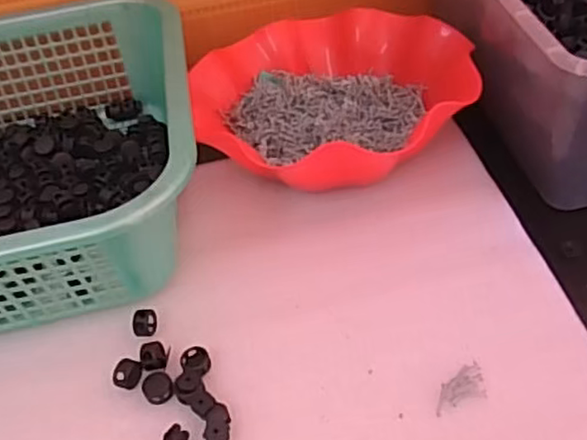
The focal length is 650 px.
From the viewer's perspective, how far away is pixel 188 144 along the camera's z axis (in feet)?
1.307

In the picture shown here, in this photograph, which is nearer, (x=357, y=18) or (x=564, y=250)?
(x=564, y=250)

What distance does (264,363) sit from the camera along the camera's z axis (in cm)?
39.5

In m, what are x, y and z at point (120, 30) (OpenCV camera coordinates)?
(-0.151, -0.167, 0.574)

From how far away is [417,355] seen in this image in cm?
38.4

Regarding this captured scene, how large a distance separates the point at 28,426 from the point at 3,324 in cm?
7.2

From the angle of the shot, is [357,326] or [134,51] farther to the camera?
[134,51]

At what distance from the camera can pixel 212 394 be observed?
383mm

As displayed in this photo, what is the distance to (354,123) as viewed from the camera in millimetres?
498

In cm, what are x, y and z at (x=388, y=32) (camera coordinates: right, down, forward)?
(8.4, -16.5, 56.3)

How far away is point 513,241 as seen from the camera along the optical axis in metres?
0.431

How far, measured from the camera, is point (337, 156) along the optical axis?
1.383ft

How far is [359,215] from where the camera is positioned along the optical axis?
0.469m

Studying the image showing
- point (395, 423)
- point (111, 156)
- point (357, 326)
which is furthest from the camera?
point (111, 156)

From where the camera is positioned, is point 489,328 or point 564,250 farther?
point 564,250

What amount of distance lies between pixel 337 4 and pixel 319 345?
1.199 ft

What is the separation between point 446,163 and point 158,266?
0.728 ft

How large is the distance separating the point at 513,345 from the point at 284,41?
34.8cm

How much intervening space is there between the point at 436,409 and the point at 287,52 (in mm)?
356

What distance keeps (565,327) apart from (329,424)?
0.499ft

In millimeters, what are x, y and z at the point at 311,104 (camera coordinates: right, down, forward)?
(15, -93, 517)

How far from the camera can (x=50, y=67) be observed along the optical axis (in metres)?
0.584

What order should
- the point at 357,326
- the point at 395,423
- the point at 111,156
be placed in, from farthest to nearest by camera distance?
the point at 111,156
the point at 357,326
the point at 395,423
